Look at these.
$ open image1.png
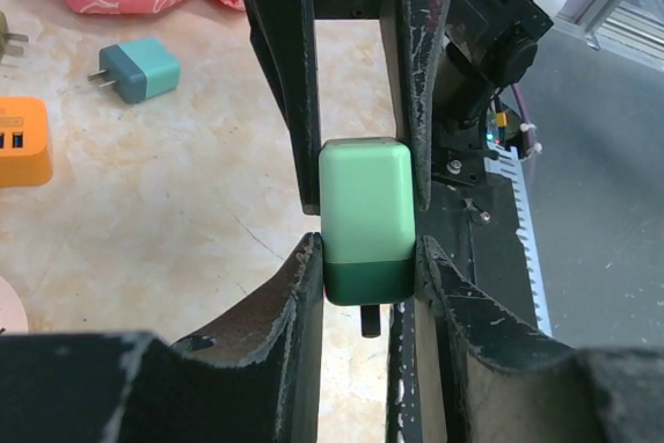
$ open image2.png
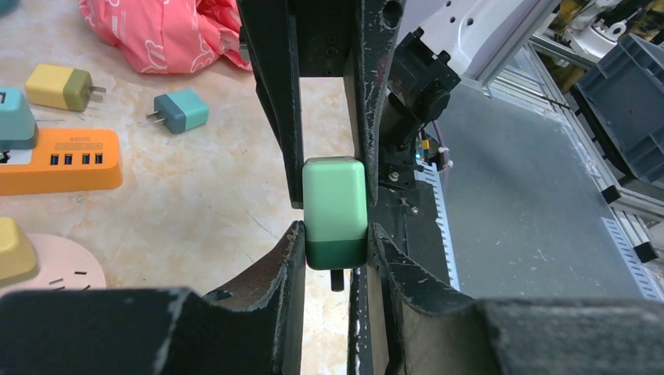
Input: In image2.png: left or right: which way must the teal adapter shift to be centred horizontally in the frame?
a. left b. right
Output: b
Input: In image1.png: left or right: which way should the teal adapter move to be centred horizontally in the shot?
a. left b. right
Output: b
